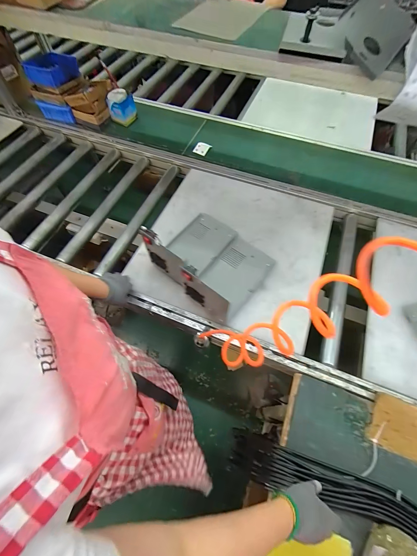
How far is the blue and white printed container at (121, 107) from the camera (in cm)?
113.6
